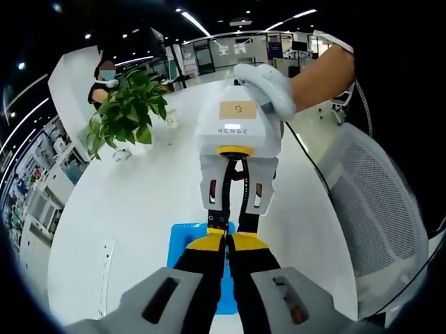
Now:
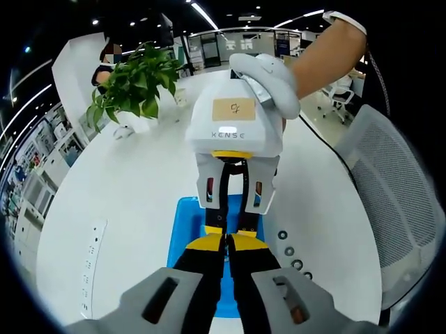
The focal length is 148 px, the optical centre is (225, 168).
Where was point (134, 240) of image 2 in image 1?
[140, 256]
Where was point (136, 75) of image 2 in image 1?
[127, 106]
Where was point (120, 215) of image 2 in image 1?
[127, 235]
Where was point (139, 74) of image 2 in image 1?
[129, 105]
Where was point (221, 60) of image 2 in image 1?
[215, 66]
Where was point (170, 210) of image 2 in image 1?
[167, 231]
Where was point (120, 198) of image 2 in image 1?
[125, 220]
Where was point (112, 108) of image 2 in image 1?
[109, 137]
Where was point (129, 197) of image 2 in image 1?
[133, 220]
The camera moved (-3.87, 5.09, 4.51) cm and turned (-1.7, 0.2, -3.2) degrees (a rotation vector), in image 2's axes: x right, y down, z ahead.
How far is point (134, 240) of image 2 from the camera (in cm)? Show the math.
Match in image 1: (140, 256)
Lens distortion: too large to triangulate
Estimated depth ~ 21.8 cm
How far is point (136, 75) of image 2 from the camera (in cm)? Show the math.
Match in image 1: (127, 106)
Lens distortion: too large to triangulate
Estimated depth ~ 31.6 cm
